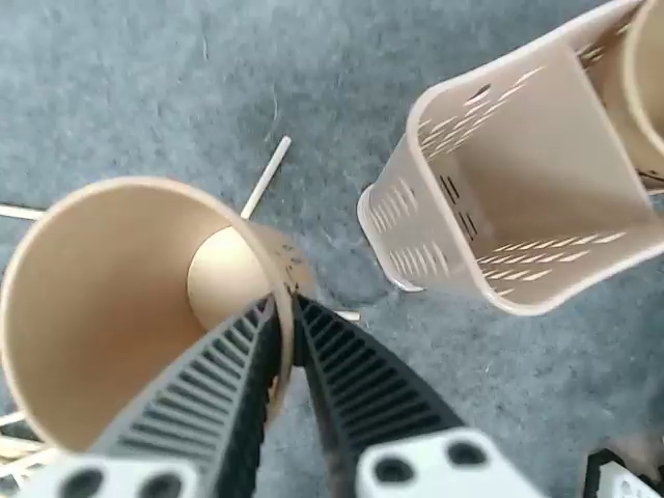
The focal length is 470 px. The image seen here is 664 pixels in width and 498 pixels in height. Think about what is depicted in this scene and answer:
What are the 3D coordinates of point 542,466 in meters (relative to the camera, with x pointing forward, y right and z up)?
(0.293, 0.136, -0.137)

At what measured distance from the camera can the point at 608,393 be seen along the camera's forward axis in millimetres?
289

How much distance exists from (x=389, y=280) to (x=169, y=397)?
202mm

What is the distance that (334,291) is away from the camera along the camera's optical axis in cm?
28.5

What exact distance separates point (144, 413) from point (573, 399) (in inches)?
11.06

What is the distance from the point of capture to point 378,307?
0.28m

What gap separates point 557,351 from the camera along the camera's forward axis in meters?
0.28

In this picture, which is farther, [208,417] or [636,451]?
[636,451]

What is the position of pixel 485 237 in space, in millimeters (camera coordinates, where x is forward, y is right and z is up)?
(293, 101, 5)

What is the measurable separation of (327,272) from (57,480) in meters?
0.22

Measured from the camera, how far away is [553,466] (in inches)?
11.58

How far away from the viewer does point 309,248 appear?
282 mm

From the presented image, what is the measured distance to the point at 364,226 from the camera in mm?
277

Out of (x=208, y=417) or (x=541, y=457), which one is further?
(x=541, y=457)

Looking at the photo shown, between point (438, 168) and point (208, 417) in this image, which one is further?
point (438, 168)

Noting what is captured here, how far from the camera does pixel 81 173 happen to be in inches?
11.07

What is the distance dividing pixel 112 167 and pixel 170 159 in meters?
0.04

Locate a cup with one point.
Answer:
(114, 291)
